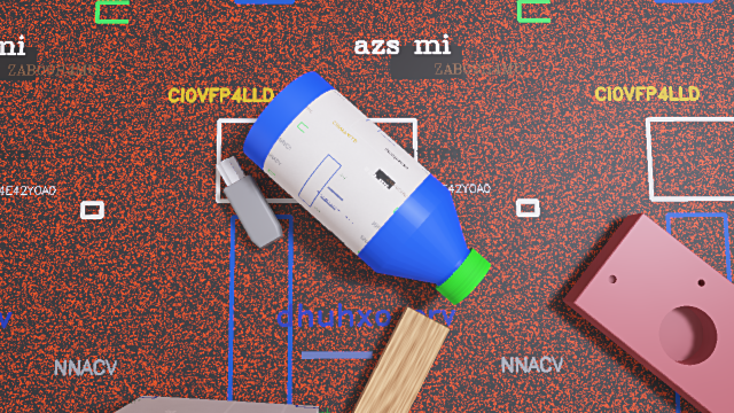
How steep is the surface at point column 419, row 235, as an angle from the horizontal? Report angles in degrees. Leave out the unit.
30
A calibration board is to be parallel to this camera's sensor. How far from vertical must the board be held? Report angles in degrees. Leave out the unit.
85
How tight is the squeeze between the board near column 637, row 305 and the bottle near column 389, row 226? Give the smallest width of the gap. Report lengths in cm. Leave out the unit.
5.5
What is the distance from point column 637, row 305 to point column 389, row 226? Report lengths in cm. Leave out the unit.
15.2
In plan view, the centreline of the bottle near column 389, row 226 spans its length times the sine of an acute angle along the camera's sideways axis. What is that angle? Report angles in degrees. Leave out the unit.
52
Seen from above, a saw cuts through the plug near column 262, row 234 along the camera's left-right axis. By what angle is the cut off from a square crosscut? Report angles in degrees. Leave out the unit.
34
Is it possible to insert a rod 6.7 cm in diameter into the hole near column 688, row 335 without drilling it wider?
No.
